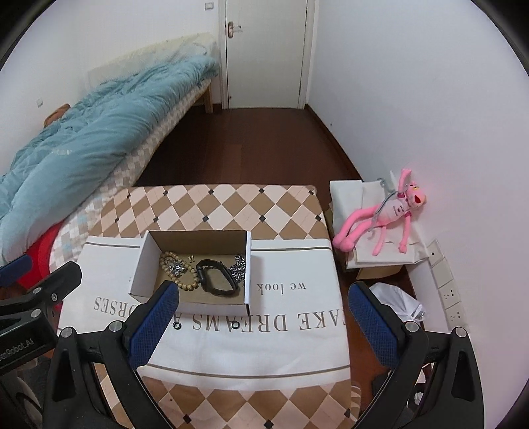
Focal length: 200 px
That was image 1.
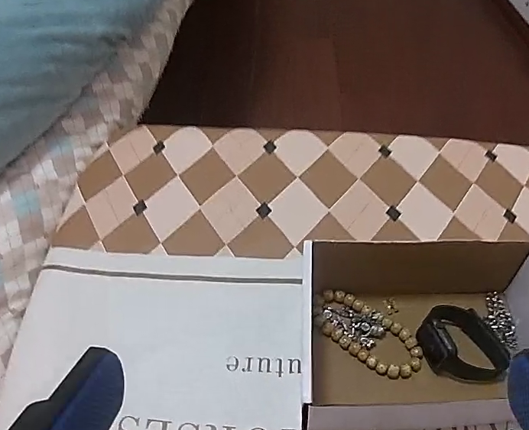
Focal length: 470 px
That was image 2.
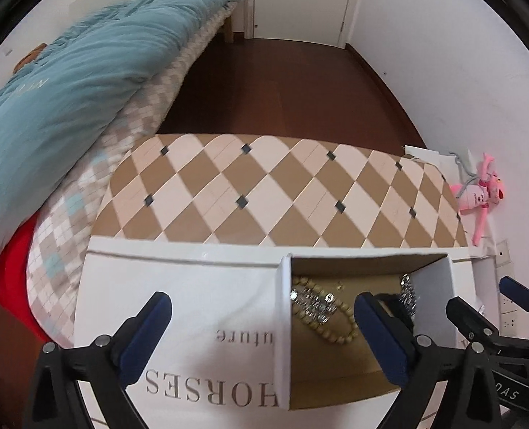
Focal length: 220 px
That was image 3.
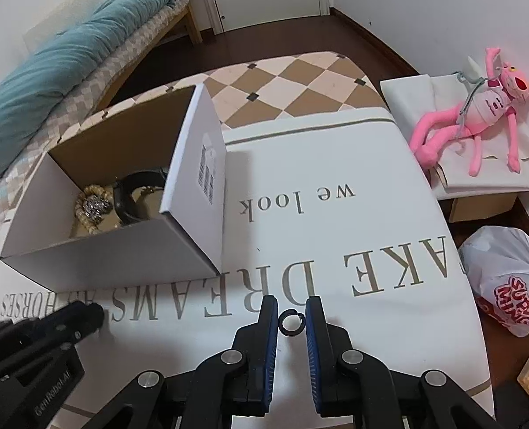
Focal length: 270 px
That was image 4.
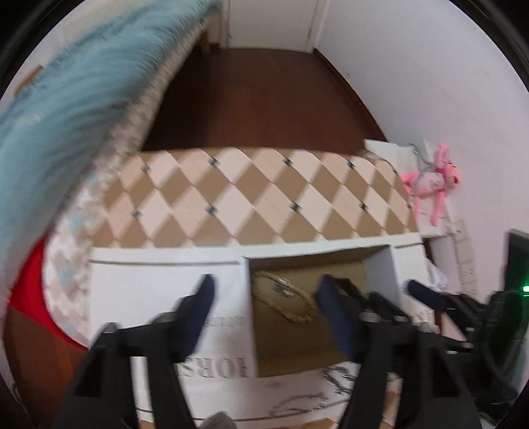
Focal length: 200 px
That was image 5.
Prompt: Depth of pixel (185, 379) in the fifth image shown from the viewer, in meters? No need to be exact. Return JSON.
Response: {"estimate_m": 0.19}

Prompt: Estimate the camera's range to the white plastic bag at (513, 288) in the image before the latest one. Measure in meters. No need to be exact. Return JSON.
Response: {"estimate_m": 0.34}

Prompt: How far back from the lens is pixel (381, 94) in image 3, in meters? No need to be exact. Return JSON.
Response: {"estimate_m": 1.24}

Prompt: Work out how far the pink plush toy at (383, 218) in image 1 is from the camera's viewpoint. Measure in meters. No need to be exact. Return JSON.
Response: {"estimate_m": 0.72}

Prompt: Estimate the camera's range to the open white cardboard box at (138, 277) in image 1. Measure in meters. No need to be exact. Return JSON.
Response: {"estimate_m": 0.27}

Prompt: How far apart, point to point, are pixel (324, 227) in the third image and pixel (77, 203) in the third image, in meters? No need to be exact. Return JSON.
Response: {"estimate_m": 0.33}

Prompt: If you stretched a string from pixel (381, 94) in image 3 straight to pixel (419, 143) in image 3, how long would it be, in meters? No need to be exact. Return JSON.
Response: {"estimate_m": 0.54}

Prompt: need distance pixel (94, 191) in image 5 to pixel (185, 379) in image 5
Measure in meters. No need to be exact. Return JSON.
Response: {"estimate_m": 0.33}

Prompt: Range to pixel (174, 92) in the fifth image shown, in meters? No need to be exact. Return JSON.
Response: {"estimate_m": 1.04}

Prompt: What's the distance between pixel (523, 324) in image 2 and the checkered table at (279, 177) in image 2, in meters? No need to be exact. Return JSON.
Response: {"estimate_m": 0.27}

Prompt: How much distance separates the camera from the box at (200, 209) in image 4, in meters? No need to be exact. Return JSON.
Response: {"estimate_m": 0.15}

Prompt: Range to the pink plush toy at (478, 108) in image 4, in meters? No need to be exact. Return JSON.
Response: {"estimate_m": 0.47}

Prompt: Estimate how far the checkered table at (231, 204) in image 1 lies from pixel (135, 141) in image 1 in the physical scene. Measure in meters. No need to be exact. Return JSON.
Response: {"estimate_m": 0.46}

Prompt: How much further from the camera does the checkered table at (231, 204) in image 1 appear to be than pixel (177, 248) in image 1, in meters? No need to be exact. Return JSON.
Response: {"estimate_m": 0.10}

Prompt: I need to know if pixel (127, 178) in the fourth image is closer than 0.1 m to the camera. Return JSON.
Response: {"estimate": false}

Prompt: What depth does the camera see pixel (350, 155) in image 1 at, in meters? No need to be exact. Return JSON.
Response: {"estimate_m": 1.24}

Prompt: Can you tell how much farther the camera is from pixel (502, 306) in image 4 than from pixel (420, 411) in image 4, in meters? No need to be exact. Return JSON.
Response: {"estimate_m": 0.29}

